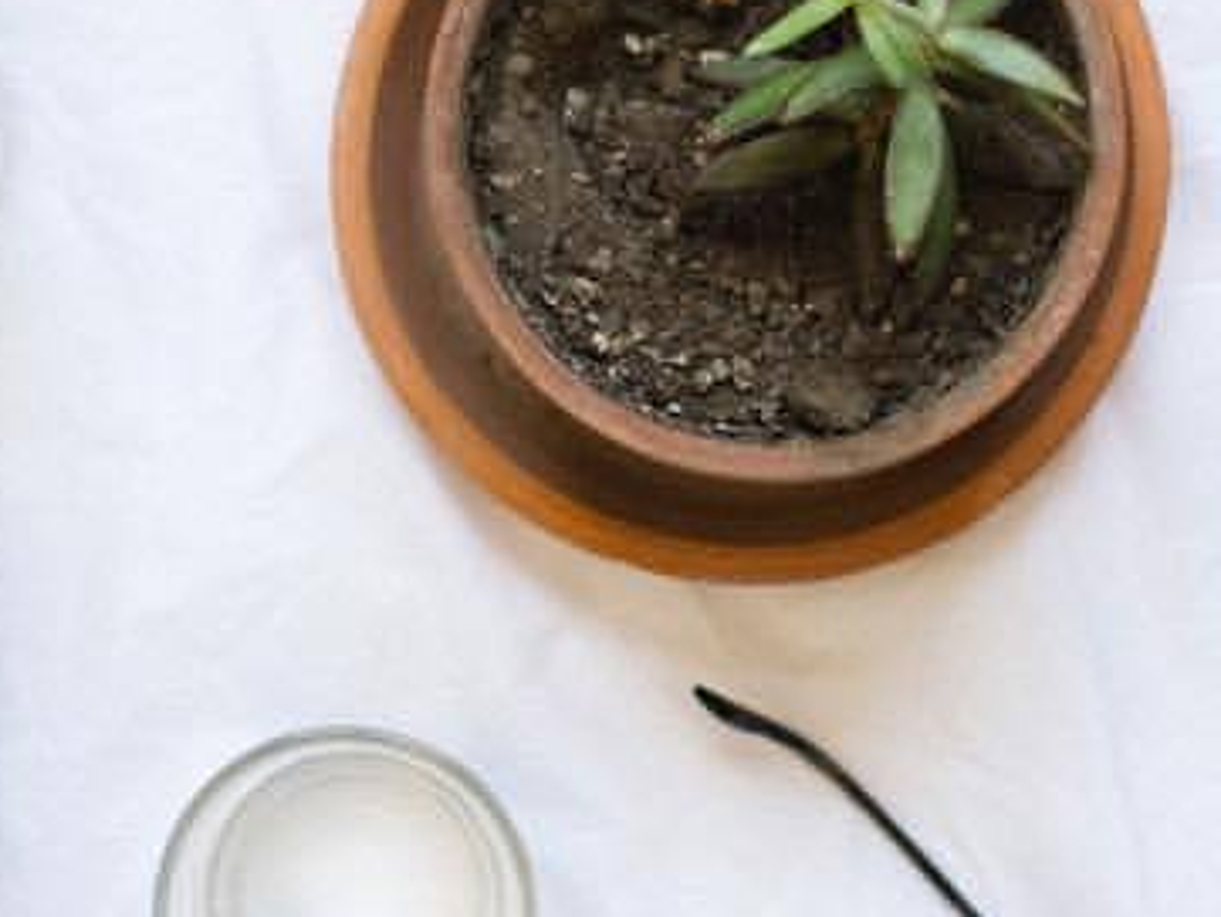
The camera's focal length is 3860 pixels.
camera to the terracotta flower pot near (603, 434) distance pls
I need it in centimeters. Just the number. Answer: 76.5
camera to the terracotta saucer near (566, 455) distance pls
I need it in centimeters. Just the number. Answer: 81.9
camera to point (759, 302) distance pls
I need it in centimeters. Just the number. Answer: 79.2
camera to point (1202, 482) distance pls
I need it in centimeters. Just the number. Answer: 83.5
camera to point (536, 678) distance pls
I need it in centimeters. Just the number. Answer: 83.7
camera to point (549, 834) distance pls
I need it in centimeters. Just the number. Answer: 83.6
